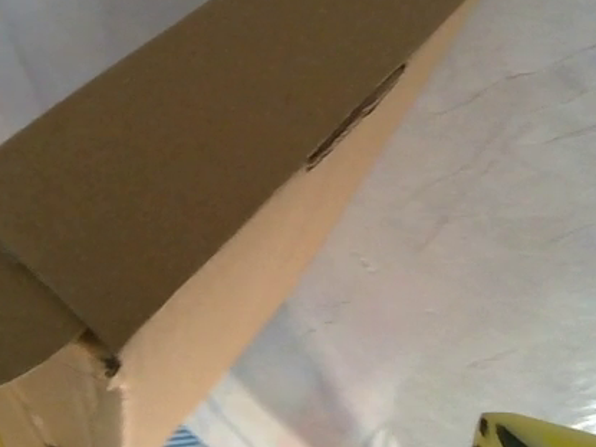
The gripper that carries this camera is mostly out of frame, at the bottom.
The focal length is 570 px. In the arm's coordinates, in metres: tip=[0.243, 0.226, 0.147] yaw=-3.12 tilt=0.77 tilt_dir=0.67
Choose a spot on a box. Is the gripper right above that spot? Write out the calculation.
Box: at (94, 272)
Where the gripper would land: (519, 56)
Offset right in the picture ~ -0.031 m
Offset up in the picture ~ 0.020 m (as if seen from straight overhead; perspective puts the point's pixel below the landing spot)
Picture right, in the arm's axes = (cos(yaw), sin(yaw)) = (cos(-3.12), sin(-3.12)) = (-1.000, -0.022)
Picture up, in the arm's axes = (-sin(yaw), cos(yaw)) = (0.022, -1.000)
Move = offset right * picture right + offset up * picture up = -0.031 * (-1.000, -0.022) + 0.020 * (0.022, -1.000) = (0.031, -0.019) m
Goal = tip + move = (0.243, 0.226) + (0.031, -0.019) = (0.274, 0.207) m
Distance to move = sqrt(0.031**2 + (-0.019)**2) = 0.036 m
Lined up (within 0.02 m)? 0.036 >= 0.02, so no
